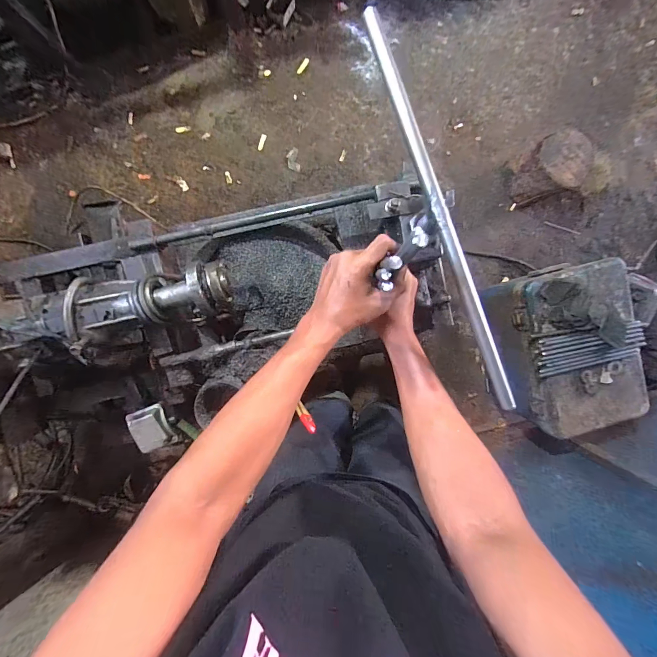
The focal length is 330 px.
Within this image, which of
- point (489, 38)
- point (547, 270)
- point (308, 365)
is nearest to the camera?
point (308, 365)

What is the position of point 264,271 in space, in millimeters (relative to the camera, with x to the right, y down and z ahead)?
(-203, -181, 1086)

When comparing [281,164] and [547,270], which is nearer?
[547,270]

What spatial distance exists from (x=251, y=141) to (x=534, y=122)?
1.099 metres

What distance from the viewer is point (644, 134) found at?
4.435 ft

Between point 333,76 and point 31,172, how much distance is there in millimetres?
1162

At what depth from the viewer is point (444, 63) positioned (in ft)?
4.208

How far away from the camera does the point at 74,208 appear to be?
1.209 meters

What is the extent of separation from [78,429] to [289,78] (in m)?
1.597

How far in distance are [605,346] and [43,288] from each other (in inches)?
55.79

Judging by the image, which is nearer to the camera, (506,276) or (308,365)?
(308,365)

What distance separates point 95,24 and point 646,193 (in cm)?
216.4

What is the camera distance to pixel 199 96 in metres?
1.266

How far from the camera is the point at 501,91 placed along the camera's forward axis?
1.285 meters

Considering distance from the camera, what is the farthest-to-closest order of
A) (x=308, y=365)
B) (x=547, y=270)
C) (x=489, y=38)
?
(x=489, y=38)
(x=547, y=270)
(x=308, y=365)

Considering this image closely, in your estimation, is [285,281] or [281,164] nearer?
[285,281]

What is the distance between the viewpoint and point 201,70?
1.260 metres

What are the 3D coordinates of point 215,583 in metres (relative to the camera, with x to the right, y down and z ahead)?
(-0.087, 0.198, 0.252)

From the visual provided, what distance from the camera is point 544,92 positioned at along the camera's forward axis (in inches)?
51.36

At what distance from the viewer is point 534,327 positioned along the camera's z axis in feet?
3.140

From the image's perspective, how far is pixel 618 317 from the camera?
96.1cm

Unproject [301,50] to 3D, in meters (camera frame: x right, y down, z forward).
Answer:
(-0.097, -1.026, 1.267)

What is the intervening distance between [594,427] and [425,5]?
1.625 metres
